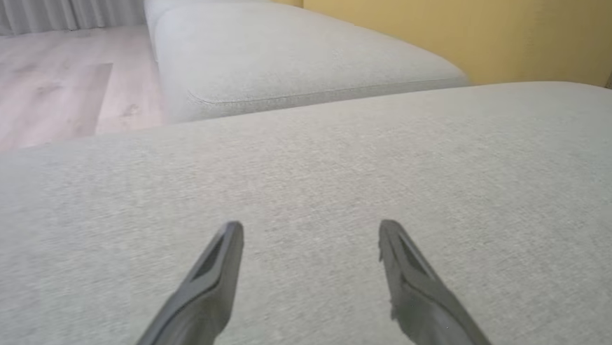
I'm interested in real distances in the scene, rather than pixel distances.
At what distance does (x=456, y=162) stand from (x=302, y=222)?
13.0cm

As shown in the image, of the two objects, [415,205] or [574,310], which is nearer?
[574,310]

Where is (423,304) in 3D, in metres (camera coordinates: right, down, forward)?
(0.026, 0.029, 0.073)

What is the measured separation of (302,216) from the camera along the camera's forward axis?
0.194 meters

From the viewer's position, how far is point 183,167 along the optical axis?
0.245 meters

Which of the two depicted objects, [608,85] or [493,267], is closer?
[493,267]

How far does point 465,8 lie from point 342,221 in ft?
2.375

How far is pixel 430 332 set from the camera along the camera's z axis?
70 millimetres

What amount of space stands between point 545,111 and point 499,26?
385mm

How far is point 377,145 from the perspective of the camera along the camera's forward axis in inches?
10.73

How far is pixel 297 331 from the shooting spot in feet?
0.440

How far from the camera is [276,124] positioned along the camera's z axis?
323 mm

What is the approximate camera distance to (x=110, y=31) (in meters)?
2.837

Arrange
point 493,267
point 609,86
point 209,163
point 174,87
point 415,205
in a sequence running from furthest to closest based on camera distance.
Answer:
point 609,86, point 174,87, point 209,163, point 415,205, point 493,267

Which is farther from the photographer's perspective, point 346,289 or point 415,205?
point 415,205

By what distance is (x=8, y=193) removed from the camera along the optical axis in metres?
0.220

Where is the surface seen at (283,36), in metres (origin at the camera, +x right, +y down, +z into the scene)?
(-0.048, -0.291, 0.762)

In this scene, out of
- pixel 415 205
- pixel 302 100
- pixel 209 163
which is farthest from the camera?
pixel 302 100

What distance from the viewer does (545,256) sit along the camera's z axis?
171 mm

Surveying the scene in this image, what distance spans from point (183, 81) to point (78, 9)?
3.152 metres

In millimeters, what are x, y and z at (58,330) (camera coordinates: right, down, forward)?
(-102, 65, 133)

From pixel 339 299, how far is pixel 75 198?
0.574 feet

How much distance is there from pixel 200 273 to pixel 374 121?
0.264 metres
